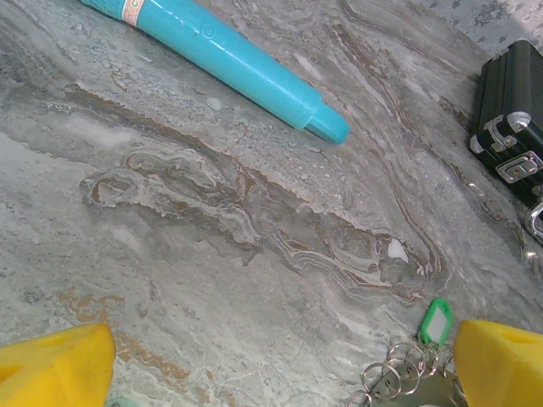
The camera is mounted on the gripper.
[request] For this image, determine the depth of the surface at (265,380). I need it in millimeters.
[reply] ~193 mm
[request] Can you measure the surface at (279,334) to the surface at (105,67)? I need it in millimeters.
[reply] ~194 mm
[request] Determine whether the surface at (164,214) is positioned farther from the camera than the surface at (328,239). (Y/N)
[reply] N
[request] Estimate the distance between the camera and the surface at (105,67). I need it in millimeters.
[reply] ~223 mm
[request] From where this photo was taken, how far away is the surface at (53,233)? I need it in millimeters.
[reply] ~173 mm
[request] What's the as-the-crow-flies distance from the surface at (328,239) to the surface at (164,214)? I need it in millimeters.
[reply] ~114 mm
